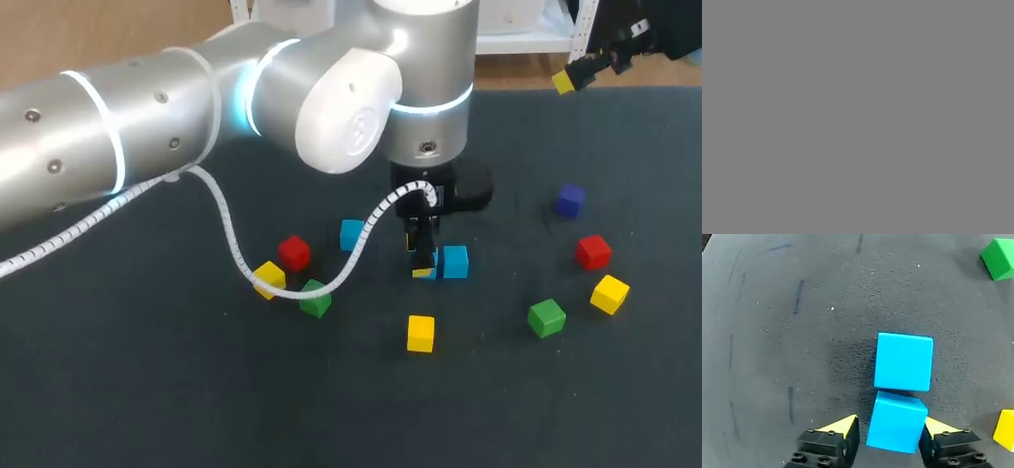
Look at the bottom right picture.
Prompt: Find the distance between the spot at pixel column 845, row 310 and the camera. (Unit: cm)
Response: 12.3

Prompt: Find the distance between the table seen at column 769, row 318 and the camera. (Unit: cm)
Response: 13.4

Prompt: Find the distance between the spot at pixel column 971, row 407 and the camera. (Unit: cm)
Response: 10.4

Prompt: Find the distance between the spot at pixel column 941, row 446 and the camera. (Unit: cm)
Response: 6.1

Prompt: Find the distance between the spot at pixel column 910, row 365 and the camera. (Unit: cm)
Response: 8.5

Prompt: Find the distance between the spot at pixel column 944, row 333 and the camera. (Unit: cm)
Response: 11.1

